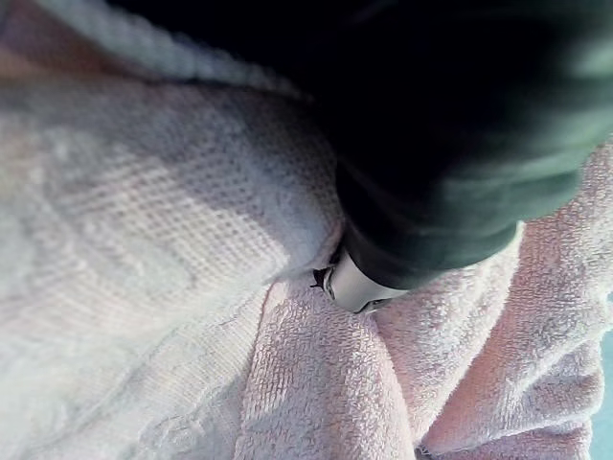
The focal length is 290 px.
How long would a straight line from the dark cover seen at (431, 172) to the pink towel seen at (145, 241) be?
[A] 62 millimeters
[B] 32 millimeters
A
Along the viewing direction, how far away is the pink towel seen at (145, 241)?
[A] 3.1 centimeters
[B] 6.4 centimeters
B
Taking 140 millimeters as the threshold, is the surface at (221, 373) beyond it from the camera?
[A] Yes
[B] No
B
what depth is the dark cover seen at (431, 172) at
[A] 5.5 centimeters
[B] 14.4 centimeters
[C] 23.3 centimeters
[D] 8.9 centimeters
A
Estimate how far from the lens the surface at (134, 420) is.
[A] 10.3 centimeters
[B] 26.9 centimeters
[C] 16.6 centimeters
A
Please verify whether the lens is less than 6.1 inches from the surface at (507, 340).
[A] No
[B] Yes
B
